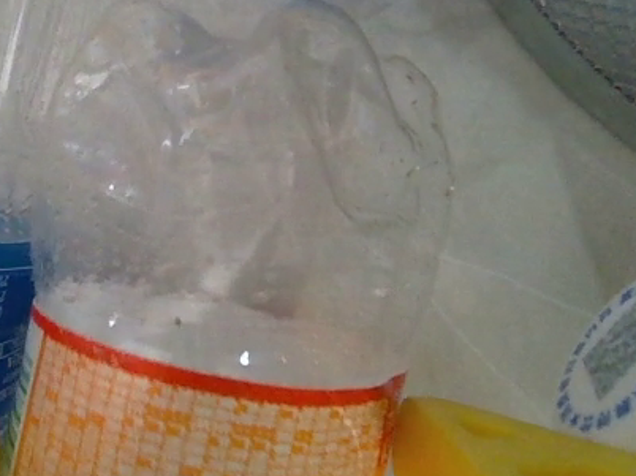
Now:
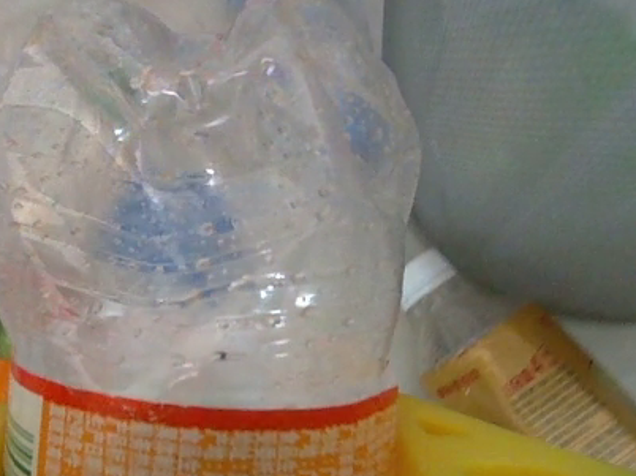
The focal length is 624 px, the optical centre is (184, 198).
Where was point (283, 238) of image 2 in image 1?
moved
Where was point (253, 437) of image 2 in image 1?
moved
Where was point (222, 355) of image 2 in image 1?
moved
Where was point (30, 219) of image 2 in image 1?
moved
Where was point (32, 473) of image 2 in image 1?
on the gripper
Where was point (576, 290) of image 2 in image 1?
out of view
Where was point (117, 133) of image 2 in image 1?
moved
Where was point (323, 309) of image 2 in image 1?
moved
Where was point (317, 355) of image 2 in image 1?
moved
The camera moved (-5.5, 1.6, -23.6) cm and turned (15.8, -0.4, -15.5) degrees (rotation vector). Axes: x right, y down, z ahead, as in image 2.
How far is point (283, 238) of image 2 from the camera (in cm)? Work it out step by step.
In image 1: it moved, so can't triangulate
Estimated depth: about 6.8 cm
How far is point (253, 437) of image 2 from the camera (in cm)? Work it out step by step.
In image 1: it moved, so can't triangulate
Estimated depth: about 6.1 cm
